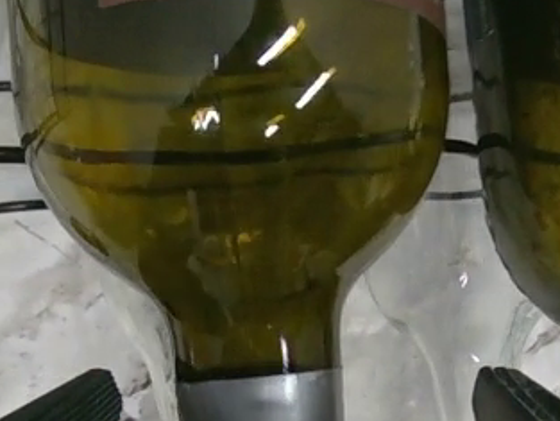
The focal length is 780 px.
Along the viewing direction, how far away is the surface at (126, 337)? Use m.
0.270 metres

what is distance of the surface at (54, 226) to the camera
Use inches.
10.6 inches

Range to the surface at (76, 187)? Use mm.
119 millimetres

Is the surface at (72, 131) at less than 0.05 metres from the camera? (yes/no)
no

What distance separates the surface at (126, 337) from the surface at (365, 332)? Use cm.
8.9 centimetres

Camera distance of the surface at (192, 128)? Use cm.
11.1 centimetres

